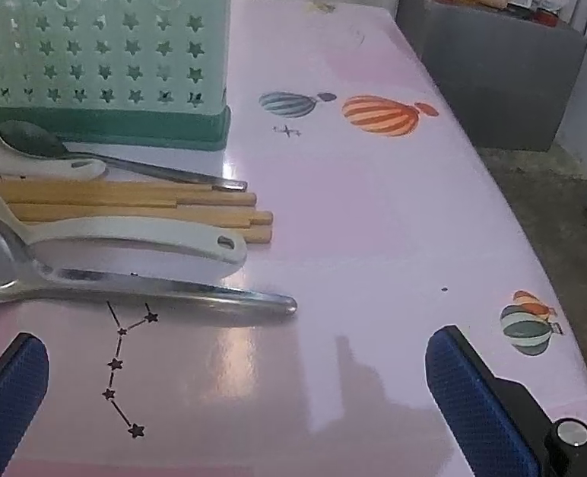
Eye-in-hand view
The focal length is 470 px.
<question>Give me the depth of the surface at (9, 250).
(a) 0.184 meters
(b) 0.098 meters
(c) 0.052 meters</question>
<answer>a</answer>
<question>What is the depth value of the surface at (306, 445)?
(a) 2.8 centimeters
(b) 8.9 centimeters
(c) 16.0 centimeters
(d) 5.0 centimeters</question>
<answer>c</answer>
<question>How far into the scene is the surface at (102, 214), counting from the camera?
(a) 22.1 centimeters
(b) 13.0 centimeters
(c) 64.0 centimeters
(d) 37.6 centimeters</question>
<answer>a</answer>
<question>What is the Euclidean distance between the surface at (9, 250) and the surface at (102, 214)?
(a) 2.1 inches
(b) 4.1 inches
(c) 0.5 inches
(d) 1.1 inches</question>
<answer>a</answer>
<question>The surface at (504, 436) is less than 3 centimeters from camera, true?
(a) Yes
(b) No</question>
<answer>b</answer>
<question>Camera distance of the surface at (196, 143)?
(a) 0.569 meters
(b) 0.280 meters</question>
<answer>b</answer>
